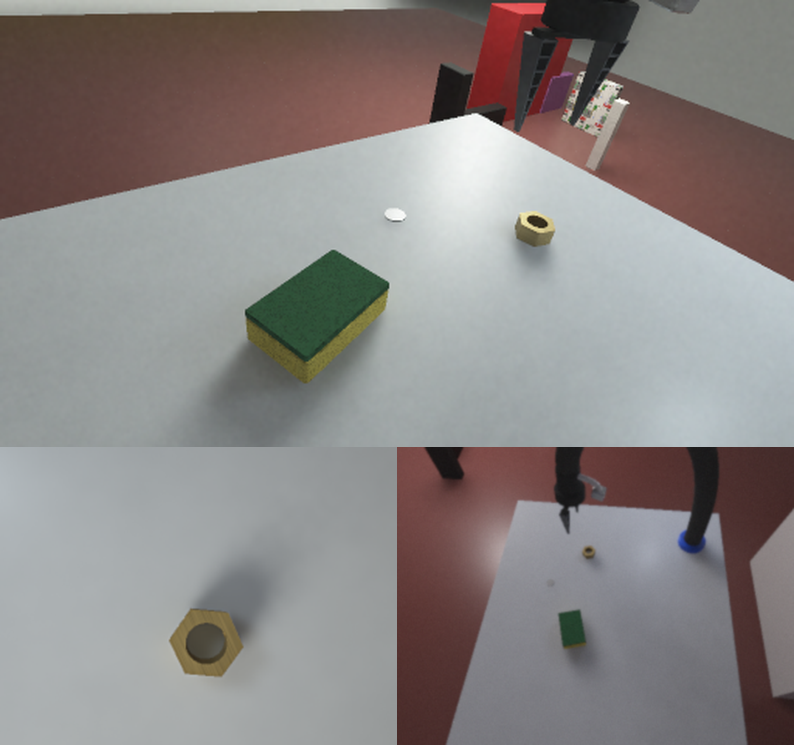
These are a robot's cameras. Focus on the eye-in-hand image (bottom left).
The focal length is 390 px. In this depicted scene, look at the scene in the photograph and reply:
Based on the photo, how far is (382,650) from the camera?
25.3 centimetres

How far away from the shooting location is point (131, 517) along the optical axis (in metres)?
0.251

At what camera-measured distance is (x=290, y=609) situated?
252 millimetres

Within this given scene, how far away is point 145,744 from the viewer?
0.251 meters

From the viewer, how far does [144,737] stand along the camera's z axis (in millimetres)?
251

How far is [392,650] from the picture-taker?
0.253 m
